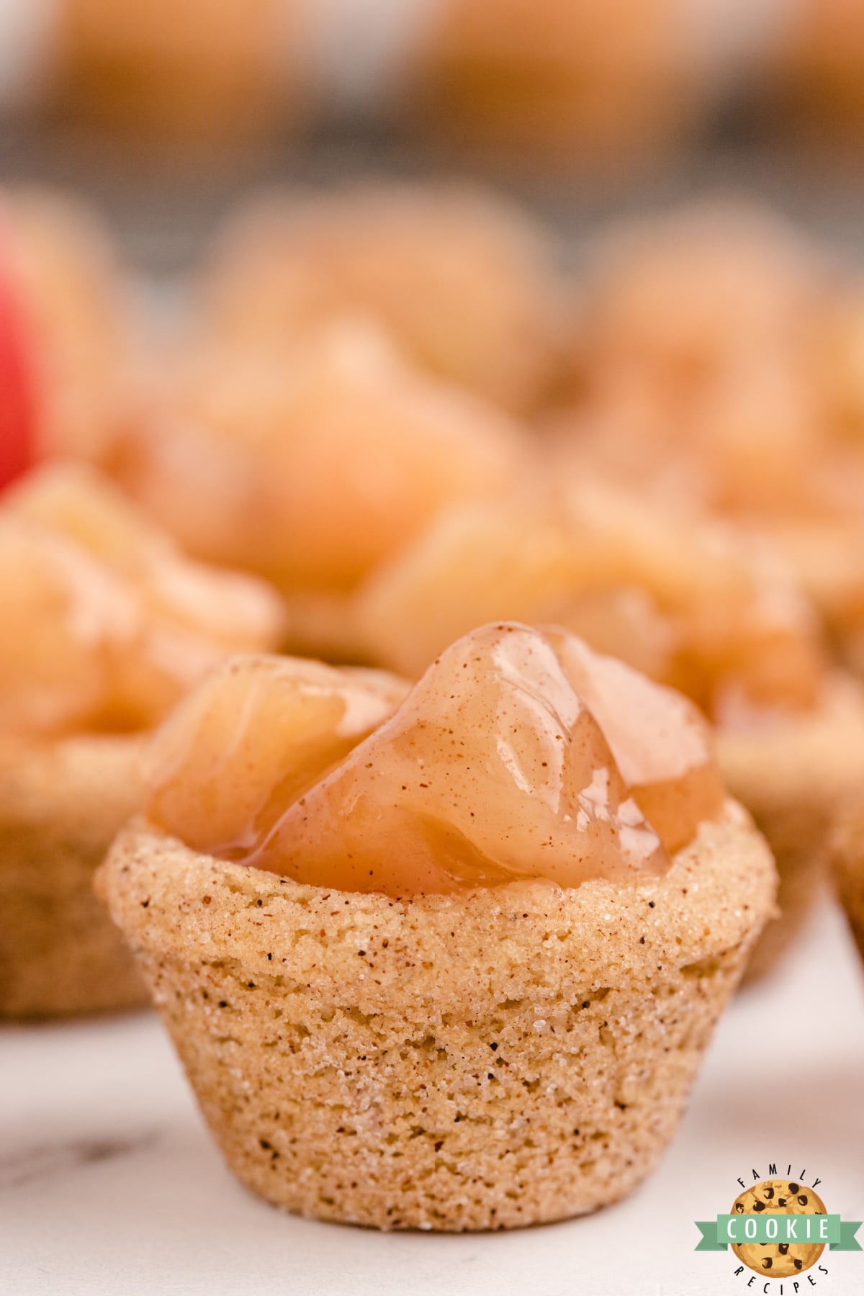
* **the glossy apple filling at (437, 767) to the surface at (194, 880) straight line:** 2.0 cm
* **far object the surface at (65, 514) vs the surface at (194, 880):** the surface at (65, 514)
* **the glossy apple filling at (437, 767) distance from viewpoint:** 18.9 cm
